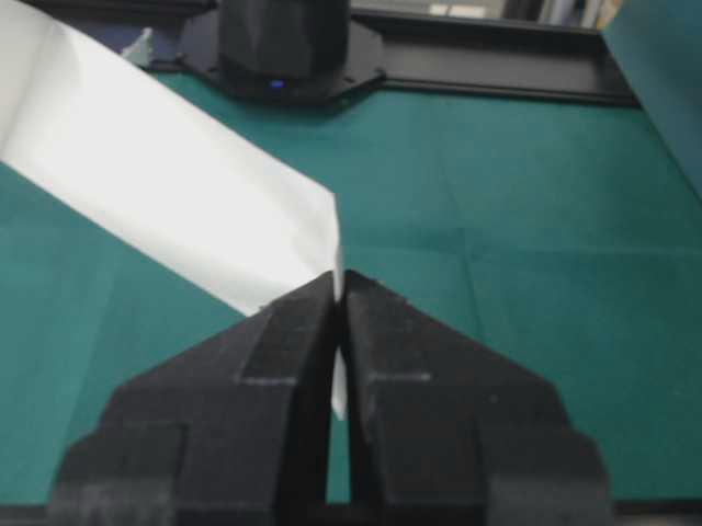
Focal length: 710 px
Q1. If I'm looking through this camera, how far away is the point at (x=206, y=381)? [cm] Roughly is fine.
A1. Close to 8cm.

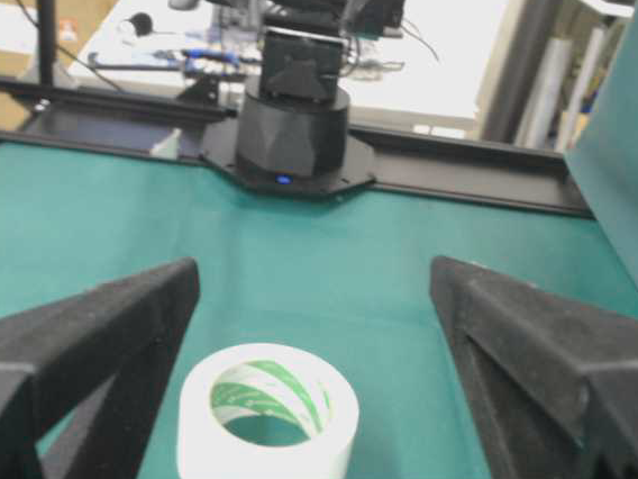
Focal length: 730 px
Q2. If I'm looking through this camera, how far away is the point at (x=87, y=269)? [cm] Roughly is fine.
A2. Close to 61cm.

